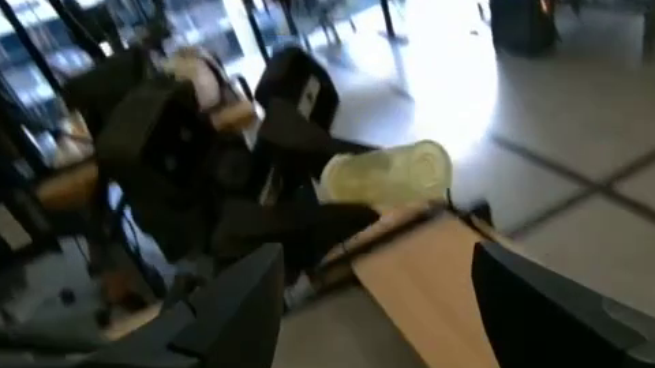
please estimate depth for the surface at 257,255 -> Around 0.10 m
If I drew a straight line from the surface at 618,288 to the surface at 302,49, how long would it be? -> Around 1.68 m
what depth is the surface at 302,49 at -> Around 0.28 m
If I'm looking through this camera, how far away is the surface at 380,64? -> Around 4.20 m
